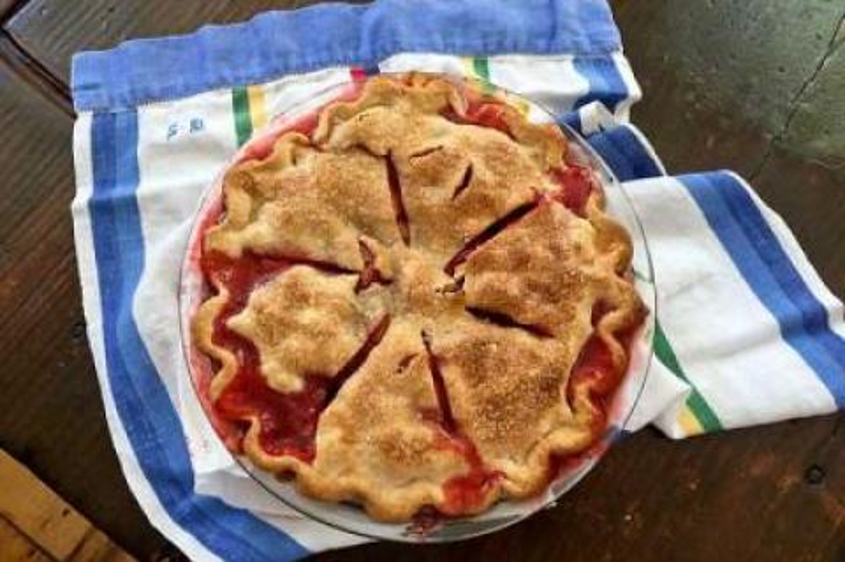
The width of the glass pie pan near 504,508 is 24.3 cm.
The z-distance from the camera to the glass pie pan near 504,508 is 94.8 cm.
